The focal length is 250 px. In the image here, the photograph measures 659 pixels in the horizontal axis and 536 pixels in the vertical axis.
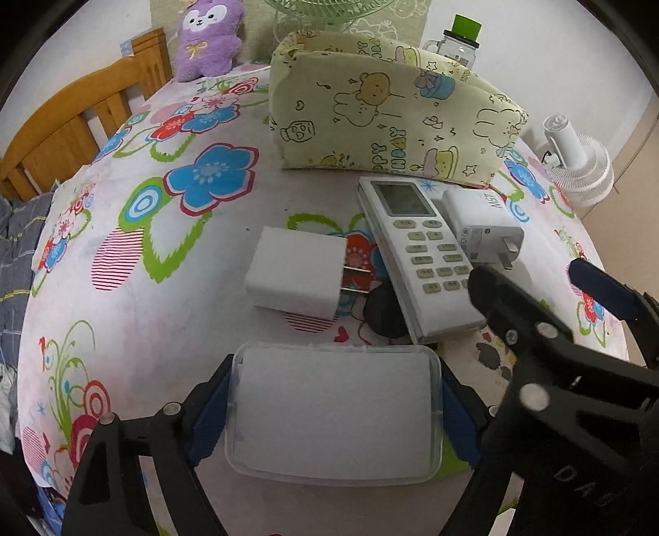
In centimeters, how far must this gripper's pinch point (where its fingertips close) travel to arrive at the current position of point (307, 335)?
1.6

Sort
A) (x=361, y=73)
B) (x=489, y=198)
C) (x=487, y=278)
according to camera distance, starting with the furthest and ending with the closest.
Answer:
(x=489, y=198)
(x=361, y=73)
(x=487, y=278)

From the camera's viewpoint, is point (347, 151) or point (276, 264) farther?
point (347, 151)

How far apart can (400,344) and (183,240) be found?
0.503ft

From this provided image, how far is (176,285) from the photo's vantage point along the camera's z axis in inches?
5.30

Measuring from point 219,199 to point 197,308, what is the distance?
0.279 feet

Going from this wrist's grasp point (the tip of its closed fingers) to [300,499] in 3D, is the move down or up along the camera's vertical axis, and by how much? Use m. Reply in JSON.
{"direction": "down", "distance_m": 0.070}

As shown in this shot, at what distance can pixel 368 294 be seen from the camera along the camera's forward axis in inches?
5.61

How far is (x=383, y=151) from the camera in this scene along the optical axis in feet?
0.55

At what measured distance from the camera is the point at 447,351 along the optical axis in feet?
0.38

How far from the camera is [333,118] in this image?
14.0 cm

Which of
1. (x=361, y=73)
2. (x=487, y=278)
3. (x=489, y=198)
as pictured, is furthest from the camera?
(x=489, y=198)

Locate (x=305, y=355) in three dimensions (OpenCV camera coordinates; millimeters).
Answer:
(-11, 26, 95)

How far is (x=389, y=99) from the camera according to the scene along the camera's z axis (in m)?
0.12

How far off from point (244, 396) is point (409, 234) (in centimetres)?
11.3

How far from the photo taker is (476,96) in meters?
0.11

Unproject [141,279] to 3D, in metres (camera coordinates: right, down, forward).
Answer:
(-0.127, -0.006, 0.133)

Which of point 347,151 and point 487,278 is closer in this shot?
point 487,278

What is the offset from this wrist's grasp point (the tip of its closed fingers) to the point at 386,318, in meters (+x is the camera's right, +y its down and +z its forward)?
(0.030, -0.018, 0.006)

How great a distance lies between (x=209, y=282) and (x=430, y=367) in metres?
0.13

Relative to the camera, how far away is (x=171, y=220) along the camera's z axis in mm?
154

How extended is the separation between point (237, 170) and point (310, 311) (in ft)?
0.45

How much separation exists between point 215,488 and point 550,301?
0.908 ft

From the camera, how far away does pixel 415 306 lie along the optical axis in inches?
4.39

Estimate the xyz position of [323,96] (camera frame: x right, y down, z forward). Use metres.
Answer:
(-0.006, -0.118, 0.123)

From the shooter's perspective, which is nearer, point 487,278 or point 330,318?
point 487,278

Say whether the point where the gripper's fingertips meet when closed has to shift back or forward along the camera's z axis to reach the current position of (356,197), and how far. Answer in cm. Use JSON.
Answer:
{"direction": "forward", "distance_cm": 4.7}
